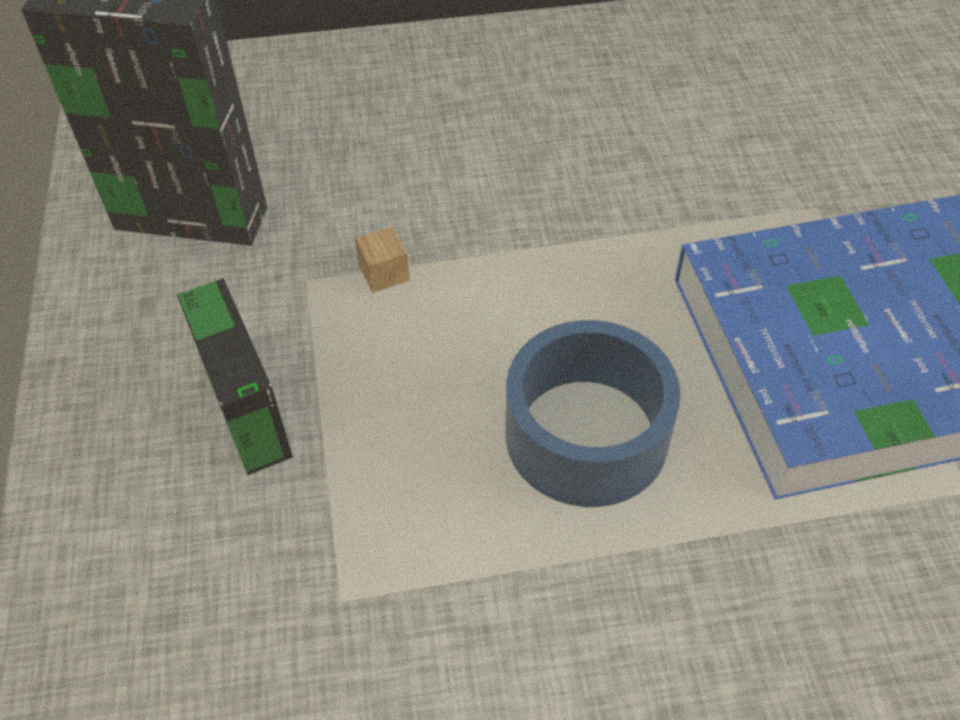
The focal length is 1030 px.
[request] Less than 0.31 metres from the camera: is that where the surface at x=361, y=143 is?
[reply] No
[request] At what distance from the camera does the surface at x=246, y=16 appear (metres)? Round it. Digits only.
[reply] 0.96
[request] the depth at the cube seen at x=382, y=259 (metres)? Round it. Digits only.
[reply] 0.64
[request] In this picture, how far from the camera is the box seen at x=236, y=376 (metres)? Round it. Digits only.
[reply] 0.53
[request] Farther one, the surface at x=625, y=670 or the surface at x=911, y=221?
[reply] surface at x=911, y=221
